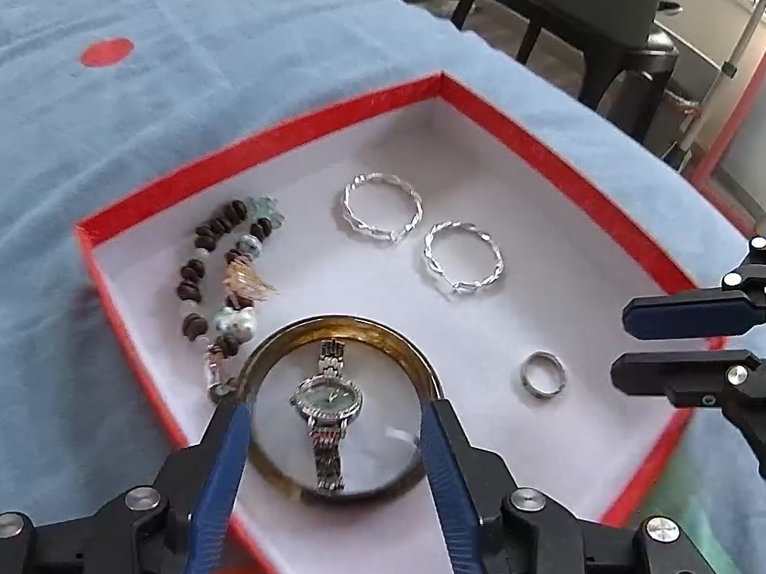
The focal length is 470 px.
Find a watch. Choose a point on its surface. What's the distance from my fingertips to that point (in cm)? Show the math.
Where the fingertips would meet: pixel (332, 411), depth ~ 13.1 cm
Watch: pixel (325, 401), depth ~ 16.4 cm
Ahead = object depth - fingertip depth = 16.4 - 13.1 = 3.3 cm
Right of the fingertips ~ -0.3 cm
Down from the fingertips ~ 0.5 cm
Straight-line distance = sqrt(ahead**2 + right**2 + down**2) = sqrt(3.3**2 + (-0.3)**2 + 0.5**2) = 3.4 cm
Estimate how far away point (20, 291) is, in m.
0.176
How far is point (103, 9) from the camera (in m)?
0.355
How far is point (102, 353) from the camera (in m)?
0.165
